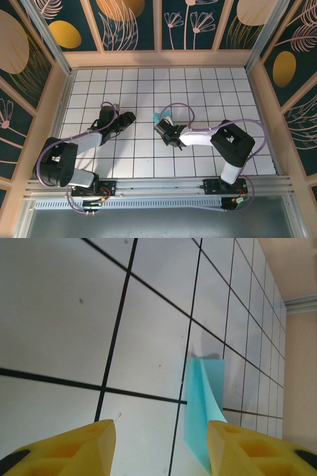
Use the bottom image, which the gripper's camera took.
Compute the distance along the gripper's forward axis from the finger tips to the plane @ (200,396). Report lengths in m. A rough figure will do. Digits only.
0.13
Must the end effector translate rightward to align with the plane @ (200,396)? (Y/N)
Y
